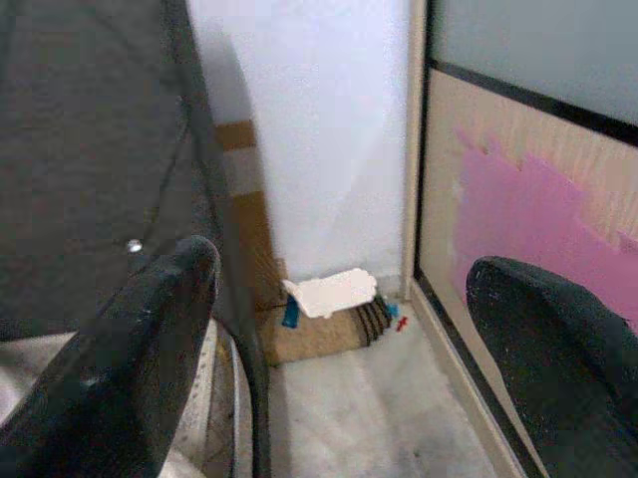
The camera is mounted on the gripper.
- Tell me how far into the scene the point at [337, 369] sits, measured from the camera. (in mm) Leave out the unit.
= 1031
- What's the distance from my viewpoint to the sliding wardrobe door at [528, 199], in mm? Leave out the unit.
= 610
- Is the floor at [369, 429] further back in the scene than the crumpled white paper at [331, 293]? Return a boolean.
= False
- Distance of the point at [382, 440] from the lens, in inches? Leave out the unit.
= 34.6
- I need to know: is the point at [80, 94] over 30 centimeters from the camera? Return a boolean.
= True
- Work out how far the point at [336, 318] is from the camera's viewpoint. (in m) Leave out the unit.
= 1.088
